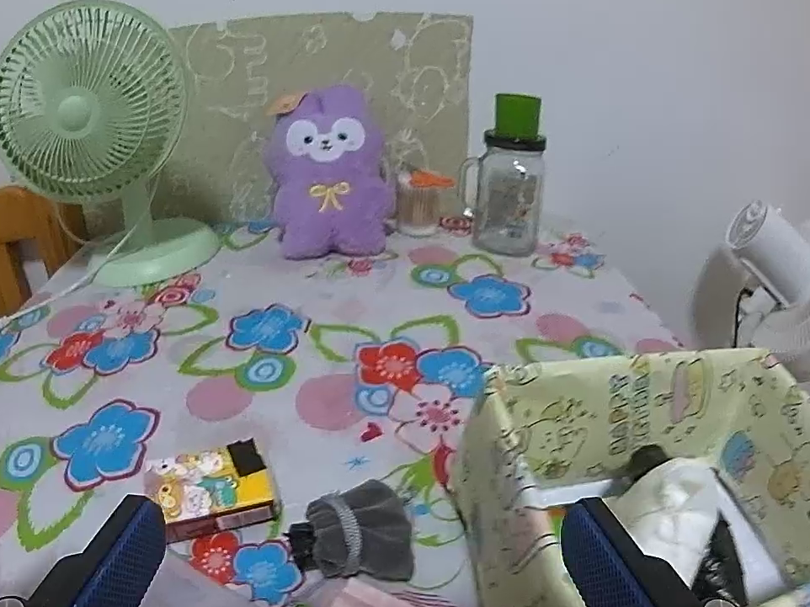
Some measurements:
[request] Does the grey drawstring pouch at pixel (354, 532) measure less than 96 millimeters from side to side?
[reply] yep
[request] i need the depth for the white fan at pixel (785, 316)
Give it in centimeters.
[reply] 57.9 centimeters
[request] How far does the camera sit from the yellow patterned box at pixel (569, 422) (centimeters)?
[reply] 25.3 centimeters
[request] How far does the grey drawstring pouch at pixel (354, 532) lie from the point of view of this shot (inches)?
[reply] 9.4 inches
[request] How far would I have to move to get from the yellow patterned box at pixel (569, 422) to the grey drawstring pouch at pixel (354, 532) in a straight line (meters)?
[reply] 0.122 meters
